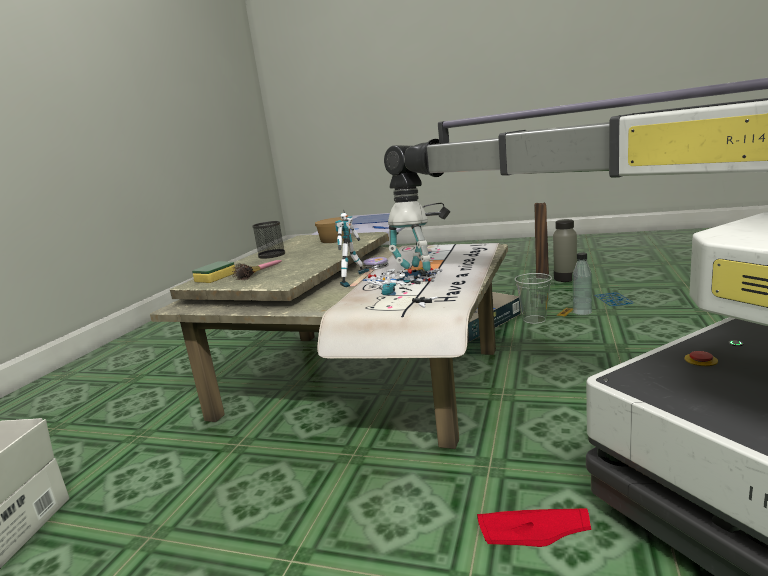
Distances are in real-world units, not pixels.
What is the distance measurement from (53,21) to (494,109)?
2083 mm

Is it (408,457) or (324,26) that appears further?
(324,26)

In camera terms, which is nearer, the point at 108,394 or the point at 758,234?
the point at 758,234

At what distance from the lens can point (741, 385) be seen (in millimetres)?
767

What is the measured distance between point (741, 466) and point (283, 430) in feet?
3.132

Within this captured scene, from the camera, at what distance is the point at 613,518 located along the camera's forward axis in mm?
877

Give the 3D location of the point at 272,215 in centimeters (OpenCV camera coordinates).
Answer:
(-72.8, -47.3, 334.3)

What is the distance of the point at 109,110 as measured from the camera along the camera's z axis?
2.131 m

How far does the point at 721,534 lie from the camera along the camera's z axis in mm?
686

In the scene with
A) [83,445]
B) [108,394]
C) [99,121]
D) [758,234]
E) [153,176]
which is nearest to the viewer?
[758,234]

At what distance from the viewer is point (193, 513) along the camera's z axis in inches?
40.06

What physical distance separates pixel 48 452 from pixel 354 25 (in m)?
2.700

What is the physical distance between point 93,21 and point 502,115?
191.4cm

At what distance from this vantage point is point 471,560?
828 millimetres

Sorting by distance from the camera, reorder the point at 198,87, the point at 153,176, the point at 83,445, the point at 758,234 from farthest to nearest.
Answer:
1. the point at 198,87
2. the point at 153,176
3. the point at 83,445
4. the point at 758,234

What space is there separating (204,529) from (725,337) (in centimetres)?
102.5

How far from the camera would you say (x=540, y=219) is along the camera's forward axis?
2.146m

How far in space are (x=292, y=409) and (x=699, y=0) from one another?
266.9 cm

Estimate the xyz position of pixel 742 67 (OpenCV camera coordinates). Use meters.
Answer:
(1.735, -1.067, 2.479)

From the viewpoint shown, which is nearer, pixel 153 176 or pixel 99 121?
pixel 99 121

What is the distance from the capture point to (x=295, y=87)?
10.396 ft

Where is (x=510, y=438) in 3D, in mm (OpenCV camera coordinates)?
(279, 332, 1132)

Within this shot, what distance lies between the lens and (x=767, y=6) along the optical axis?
7.813 ft
